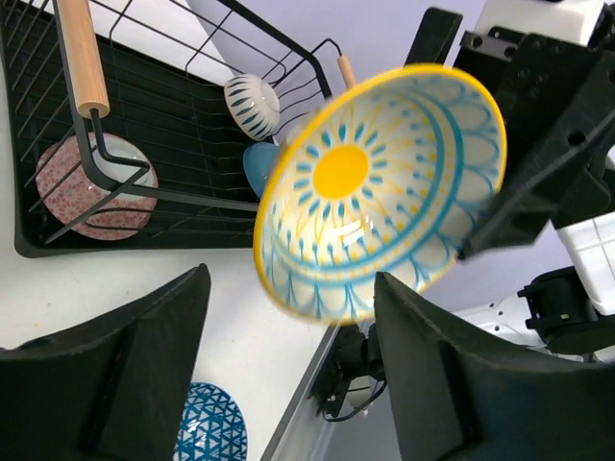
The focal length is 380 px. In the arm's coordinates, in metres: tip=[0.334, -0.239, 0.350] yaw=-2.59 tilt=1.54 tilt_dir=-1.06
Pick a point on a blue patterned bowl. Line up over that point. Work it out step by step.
Blue patterned bowl: pixel (387, 180)
Where the gripper would land: (272, 286)
Error right in the picture ≈ 0.035 m
Error up in the picture ≈ 0.059 m
Picture right, in the arm's axes = (cos(yaw), sin(yaw)) = (cos(-2.59), sin(-2.59)) = (-0.852, -0.524)
Picture up, in the arm's axes = (-sin(yaw), cos(yaw)) = (0.524, -0.852)
Move = error right × picture right + error up × picture up = 0.035 × (-0.852, -0.524) + 0.059 × (0.524, -0.852) = (0.001, -0.069) m
Target = tip + move = (0.334, -0.239) + (0.001, -0.069) = (0.335, -0.308) m
Length of the move = √(0.001² + (-0.069)²) = 0.069 m
Lined up before moving (within 0.02 m)? 0.069 ≥ 0.02, so no
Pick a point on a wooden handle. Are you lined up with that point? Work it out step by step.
Wooden handle: pixel (88, 85)
Where the gripper would land: (272, 286)
Error right in the picture ≈ -0.088 m
Error up in the picture ≈ 0.133 m
Picture right, in the arm's axes = (cos(yaw), sin(yaw)) = (cos(-2.59), sin(-2.59)) = (-0.852, -0.524)
Picture up, in the arm's axes = (-sin(yaw), cos(yaw)) = (0.524, -0.852)
Move = error right × picture right + error up × picture up = -0.088 × (-0.852, -0.524) + 0.133 × (0.524, -0.852) = (0.145, -0.067) m
Target = tip + move = (0.334, -0.239) + (0.145, -0.067) = (0.479, -0.306) m
Length of the move = √(0.145² + (-0.067)²) = 0.160 m
Lined up (within 0.02 m)? 0.160 ≥ 0.02, so no
